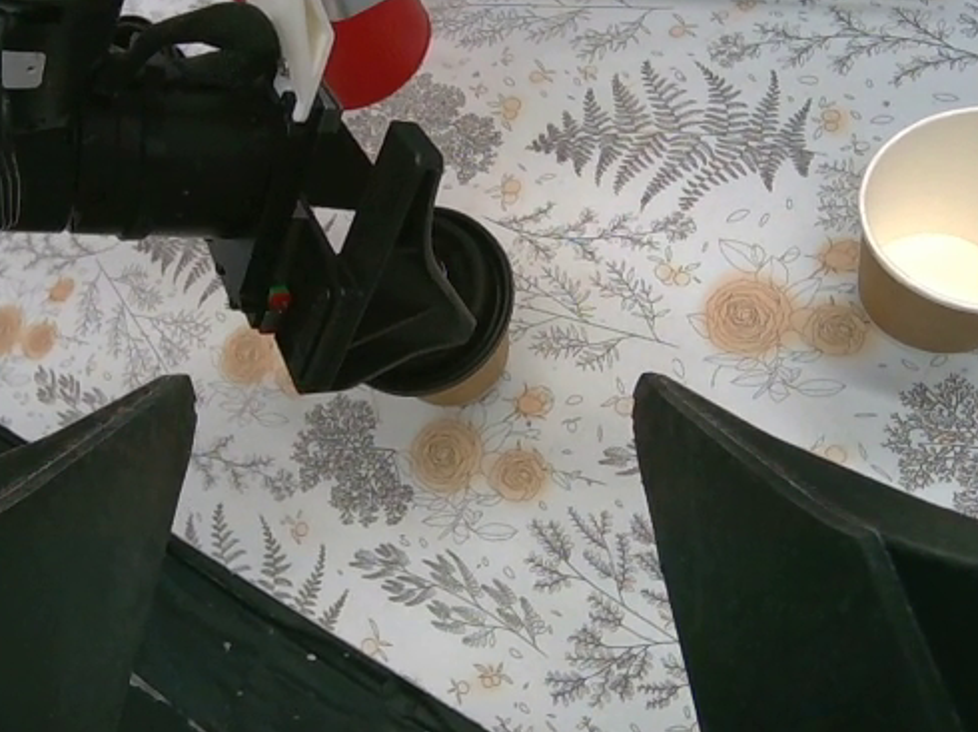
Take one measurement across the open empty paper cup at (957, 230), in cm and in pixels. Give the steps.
True span ≈ 10.1 cm
Endpoints: (957, 110), (957, 352)
Span in pixels = 352 - 110 = 242 px
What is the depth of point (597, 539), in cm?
38.1
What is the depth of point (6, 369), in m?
0.56
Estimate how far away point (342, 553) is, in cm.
42.1
